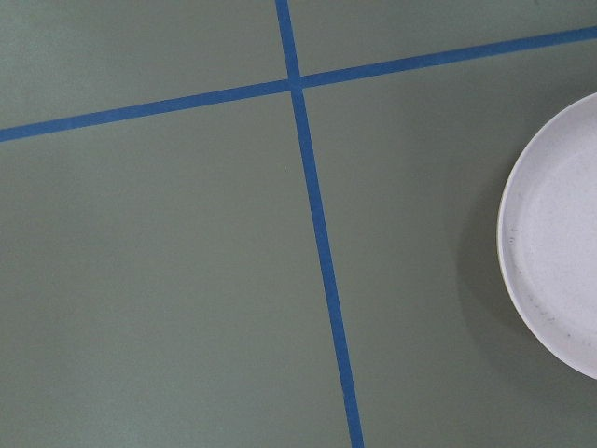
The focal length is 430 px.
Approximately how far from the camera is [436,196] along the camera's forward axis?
1.127 ft

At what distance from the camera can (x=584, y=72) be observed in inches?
13.43

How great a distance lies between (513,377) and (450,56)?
261 mm

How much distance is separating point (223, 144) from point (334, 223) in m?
0.108

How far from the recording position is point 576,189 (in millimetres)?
342

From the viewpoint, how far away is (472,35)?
0.345m

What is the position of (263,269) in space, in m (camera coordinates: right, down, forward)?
(-0.028, 0.034, 0.345)

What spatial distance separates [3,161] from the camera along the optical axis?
34.5 cm

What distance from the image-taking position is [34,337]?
1.143ft

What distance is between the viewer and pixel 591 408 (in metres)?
0.345

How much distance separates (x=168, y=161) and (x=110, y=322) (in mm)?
137

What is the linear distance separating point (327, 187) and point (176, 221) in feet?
0.406

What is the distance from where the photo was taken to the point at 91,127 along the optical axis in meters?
0.349

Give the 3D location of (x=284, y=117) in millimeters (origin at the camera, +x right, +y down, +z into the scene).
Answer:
(-12, -86, 343)

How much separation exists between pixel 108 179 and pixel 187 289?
0.354 feet

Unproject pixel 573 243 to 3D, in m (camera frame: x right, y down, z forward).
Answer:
(0.218, 0.013, 0.344)

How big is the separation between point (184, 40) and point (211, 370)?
26.3cm

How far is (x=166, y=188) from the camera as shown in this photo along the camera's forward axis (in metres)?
0.345
